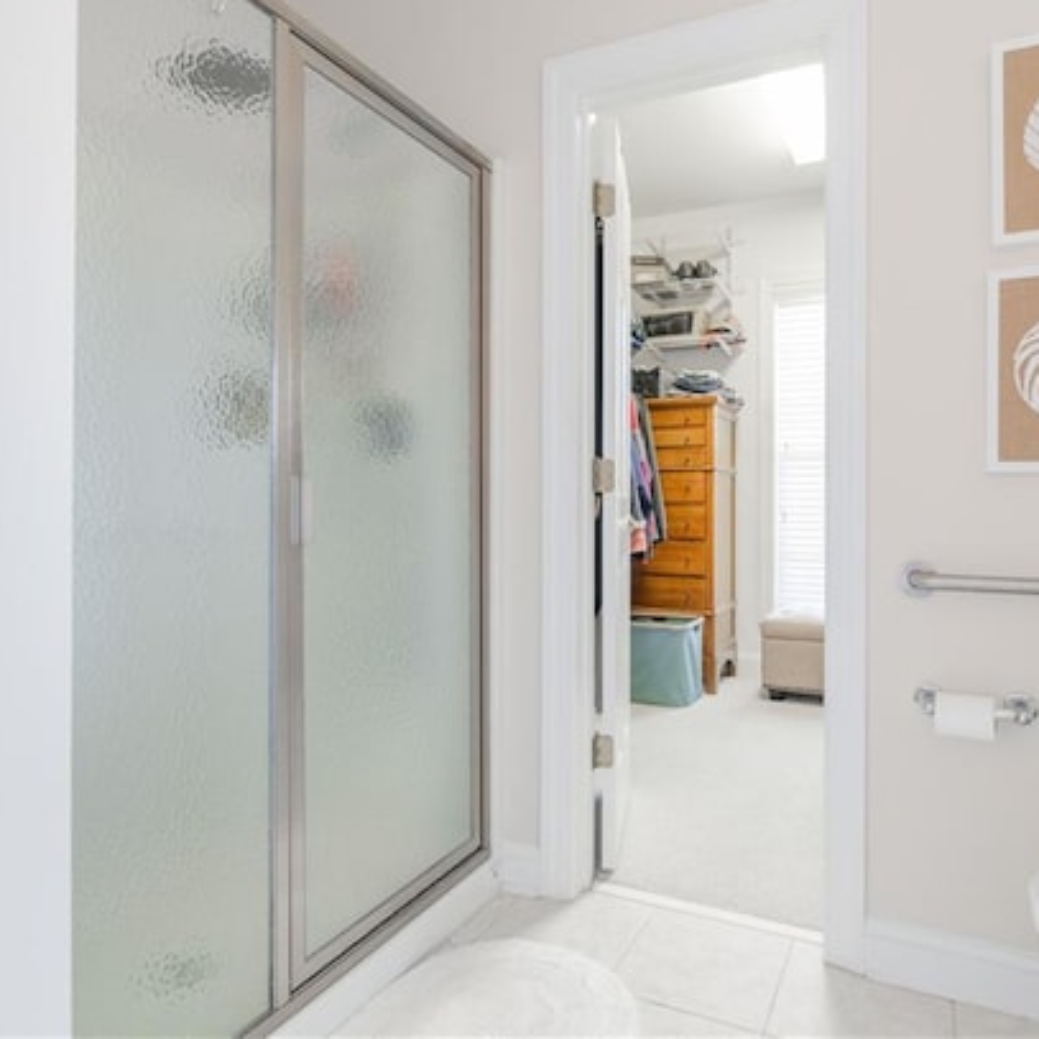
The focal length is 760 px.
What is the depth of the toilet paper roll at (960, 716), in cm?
146.1
